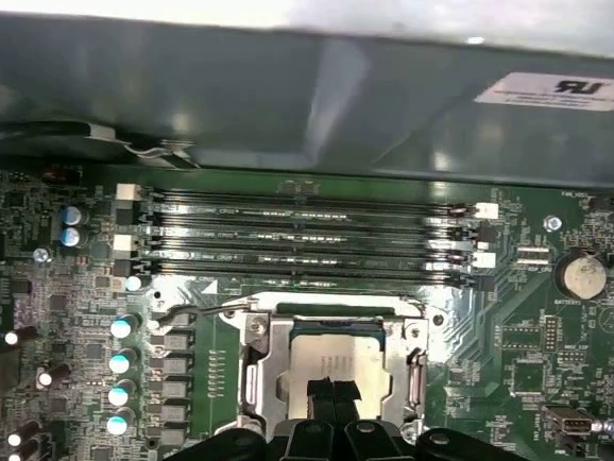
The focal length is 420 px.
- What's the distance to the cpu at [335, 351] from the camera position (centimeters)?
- about 18.3 cm
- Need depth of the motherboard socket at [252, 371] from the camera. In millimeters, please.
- about 181 mm
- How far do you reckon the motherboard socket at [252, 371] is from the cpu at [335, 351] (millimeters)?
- about 37 mm
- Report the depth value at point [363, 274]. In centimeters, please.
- about 19.0 cm
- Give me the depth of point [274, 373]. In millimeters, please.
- about 182 mm
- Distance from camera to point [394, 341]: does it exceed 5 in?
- yes
